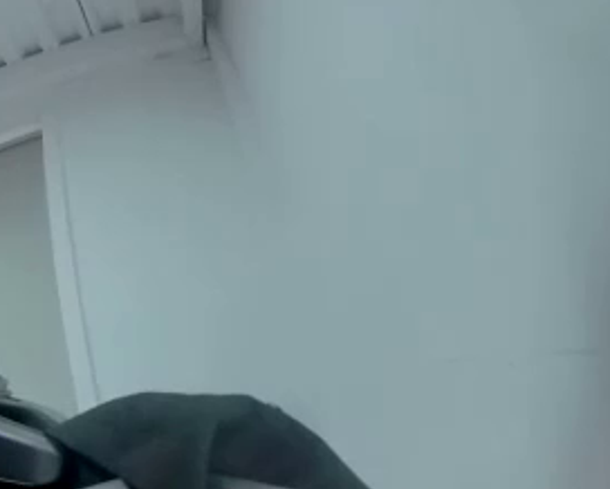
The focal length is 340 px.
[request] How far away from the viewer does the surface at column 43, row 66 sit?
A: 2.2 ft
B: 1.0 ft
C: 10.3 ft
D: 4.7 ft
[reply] D
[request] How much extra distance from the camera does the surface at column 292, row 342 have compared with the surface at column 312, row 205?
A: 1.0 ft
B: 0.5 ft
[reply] A
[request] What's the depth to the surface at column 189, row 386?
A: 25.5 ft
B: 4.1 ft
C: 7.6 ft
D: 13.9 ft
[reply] B
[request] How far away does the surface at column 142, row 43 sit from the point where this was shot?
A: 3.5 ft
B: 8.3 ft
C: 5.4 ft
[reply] C
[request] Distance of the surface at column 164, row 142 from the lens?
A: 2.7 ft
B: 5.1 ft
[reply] B
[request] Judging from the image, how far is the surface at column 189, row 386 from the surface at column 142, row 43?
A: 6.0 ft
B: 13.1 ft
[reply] A
